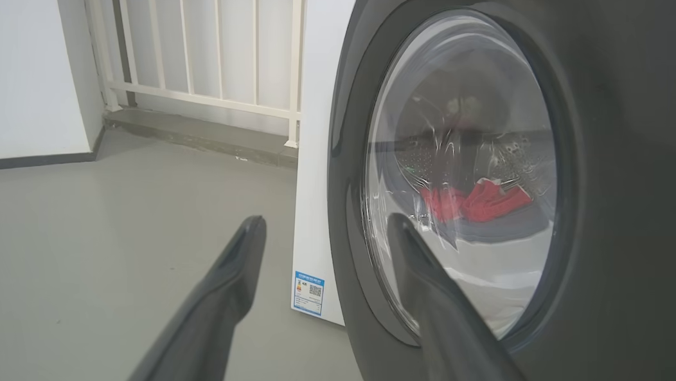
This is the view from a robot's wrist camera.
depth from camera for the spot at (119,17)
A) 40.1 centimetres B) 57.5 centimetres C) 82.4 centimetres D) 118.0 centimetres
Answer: D)
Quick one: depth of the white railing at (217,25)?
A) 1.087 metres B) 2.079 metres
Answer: A)
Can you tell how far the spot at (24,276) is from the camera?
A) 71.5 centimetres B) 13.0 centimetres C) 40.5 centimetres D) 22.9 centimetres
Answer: A)
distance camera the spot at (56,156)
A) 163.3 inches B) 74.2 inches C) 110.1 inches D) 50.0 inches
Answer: D)
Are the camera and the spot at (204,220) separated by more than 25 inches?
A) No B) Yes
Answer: B)
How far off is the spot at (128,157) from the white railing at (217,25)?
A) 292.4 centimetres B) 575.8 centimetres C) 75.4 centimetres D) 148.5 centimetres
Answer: C)
